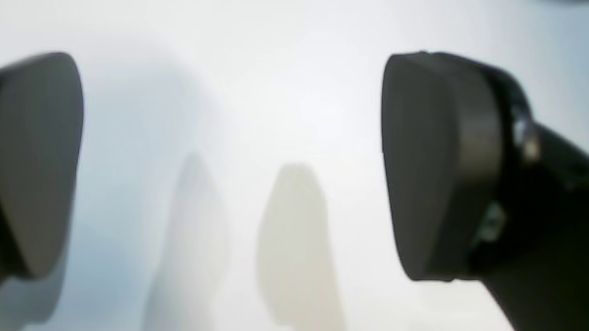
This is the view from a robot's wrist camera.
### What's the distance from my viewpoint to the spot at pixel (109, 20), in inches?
About 6.1 inches

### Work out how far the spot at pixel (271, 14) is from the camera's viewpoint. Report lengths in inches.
About 6.3 inches

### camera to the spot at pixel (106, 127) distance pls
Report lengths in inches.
About 6.0 inches

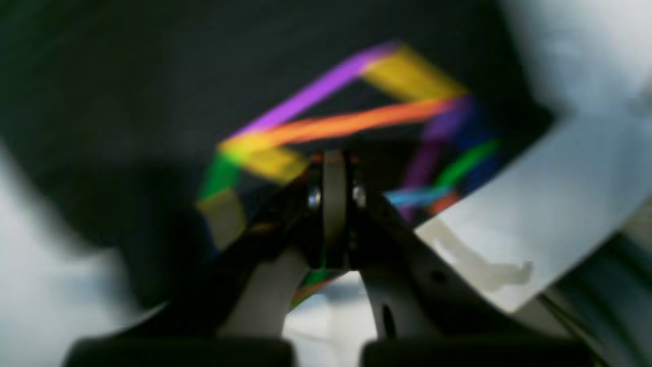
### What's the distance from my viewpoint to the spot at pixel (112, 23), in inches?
About 4.9 inches

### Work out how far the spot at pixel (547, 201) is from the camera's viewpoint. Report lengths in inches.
About 5.8 inches

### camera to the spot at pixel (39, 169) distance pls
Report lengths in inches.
About 6.0 inches

